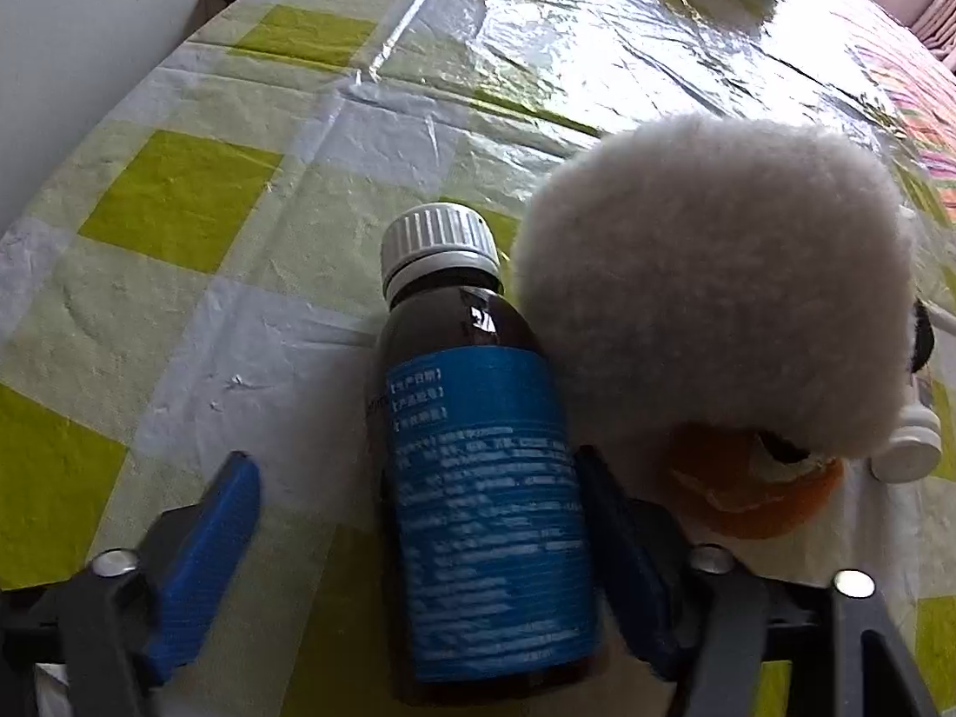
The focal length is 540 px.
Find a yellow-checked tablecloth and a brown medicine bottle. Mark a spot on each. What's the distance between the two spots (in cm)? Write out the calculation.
Yellow-checked tablecloth: at (170, 196), depth ≈ 16.3 cm
Brown medicine bottle: at (483, 492), depth ≈ 8.9 cm
Gap across the image ≈ 11.7 cm
Depth gap = 16.3 − 8.9 = 7.4 cm
Straight-line distance = √(gap across the image² + depth gap²) = √(11.7² + 7.4²) = 13.8 cm
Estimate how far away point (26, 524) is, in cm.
10.3
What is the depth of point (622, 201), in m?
0.10
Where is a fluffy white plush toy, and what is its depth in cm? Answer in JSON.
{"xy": [718, 301], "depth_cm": 8.5}
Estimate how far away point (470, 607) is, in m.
0.08
